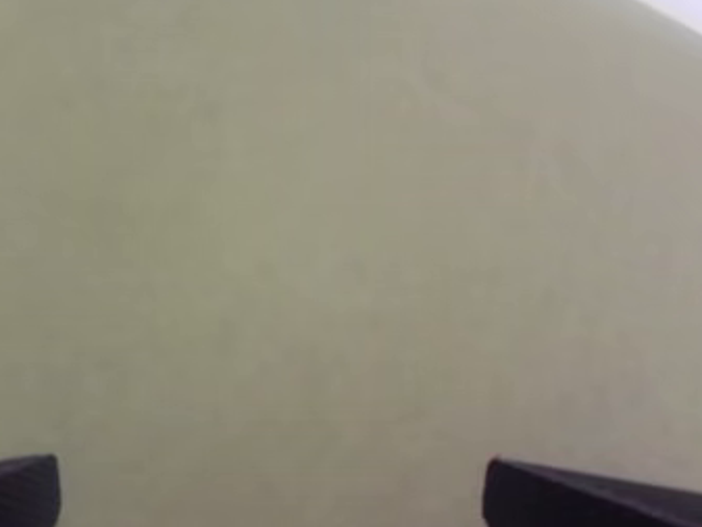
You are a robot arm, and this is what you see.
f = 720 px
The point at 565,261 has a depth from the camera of 318 mm.
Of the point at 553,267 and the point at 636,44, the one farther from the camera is the point at 636,44.
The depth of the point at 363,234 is 296 mm.
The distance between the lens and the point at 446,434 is 270 mm.
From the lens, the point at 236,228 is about 282 mm away.
